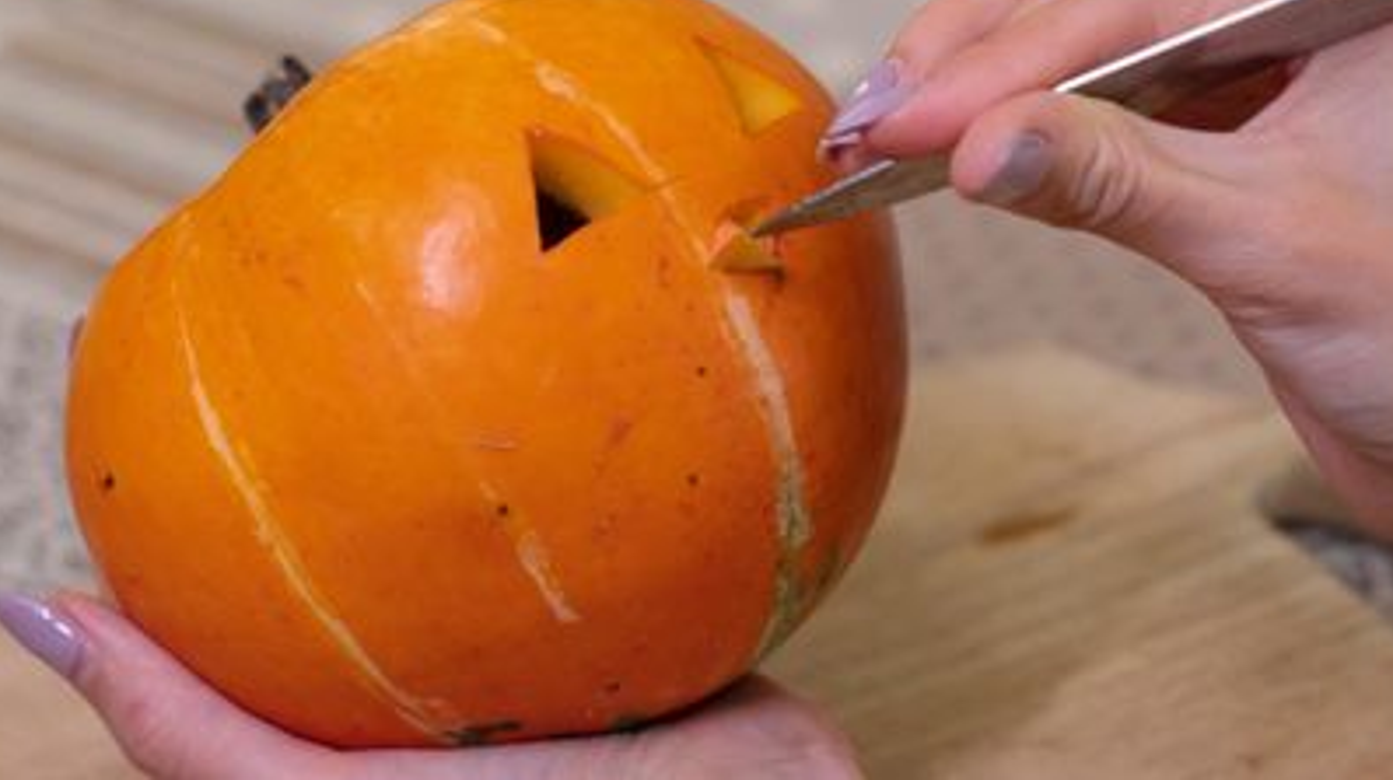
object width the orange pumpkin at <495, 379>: 170 millimeters.
